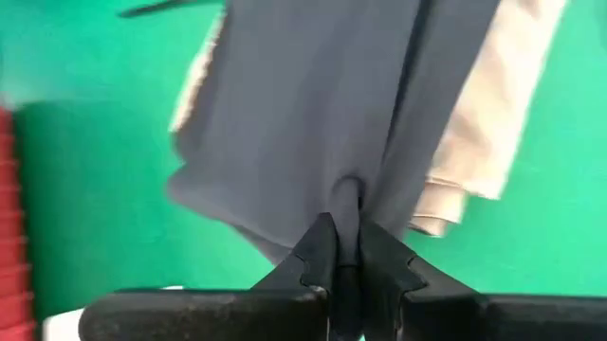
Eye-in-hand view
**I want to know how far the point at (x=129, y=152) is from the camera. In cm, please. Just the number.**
33.0

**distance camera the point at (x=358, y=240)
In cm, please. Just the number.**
8.5

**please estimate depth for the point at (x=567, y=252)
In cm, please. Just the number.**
20.8

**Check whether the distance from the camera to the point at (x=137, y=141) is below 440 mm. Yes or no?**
Yes.

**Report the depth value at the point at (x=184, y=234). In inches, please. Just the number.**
12.0

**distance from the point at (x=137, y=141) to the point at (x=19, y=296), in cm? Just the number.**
22.0

